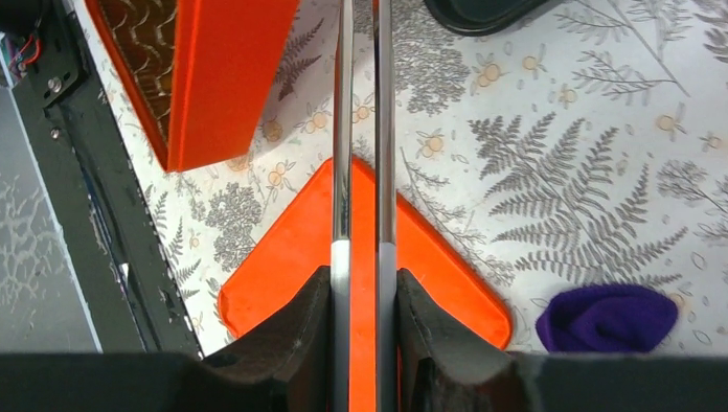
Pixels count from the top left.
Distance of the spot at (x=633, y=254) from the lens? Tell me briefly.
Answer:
10.7 in from the camera.
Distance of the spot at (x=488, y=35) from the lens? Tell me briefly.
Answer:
12.0 in from the camera.
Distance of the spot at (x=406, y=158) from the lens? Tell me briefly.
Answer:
12.9 in from the camera.
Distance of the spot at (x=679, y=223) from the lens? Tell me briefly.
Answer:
10.4 in from the camera.
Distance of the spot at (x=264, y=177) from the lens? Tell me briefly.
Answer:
14.8 in from the camera.
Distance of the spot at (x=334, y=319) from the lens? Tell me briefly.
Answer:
4.4 in from the camera.
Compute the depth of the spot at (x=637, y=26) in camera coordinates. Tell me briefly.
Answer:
It's 10.7 in away.
